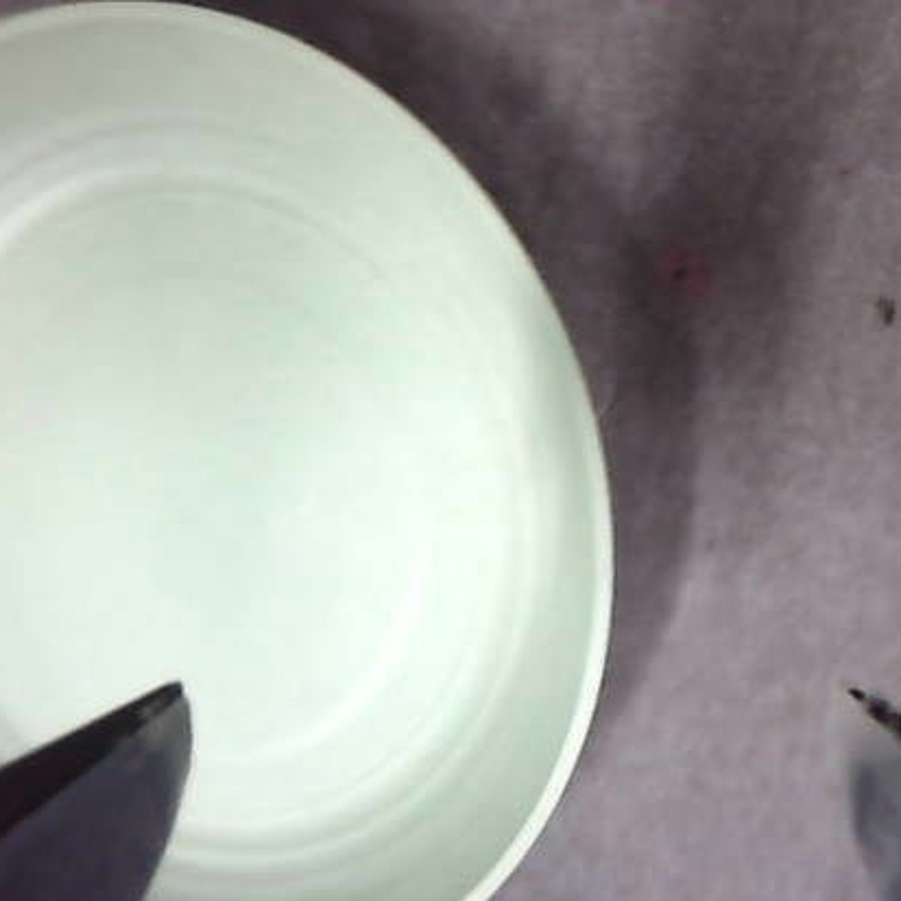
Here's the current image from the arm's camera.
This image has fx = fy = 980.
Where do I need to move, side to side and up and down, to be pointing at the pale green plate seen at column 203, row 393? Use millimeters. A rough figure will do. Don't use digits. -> seventy-two millimetres left / twenty millimetres up
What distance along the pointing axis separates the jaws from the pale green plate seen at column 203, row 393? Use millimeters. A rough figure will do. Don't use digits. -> ninety-eight millimetres
